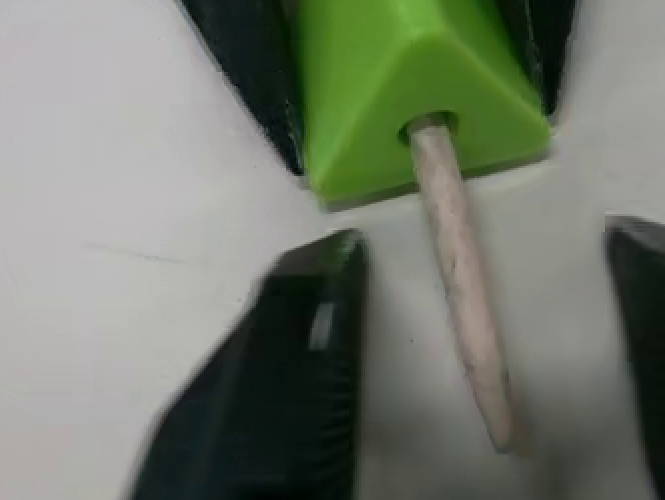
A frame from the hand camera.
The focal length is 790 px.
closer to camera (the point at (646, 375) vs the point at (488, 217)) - The point at (646, 375)
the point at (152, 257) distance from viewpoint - 10.5 cm
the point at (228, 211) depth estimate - 10.6 cm
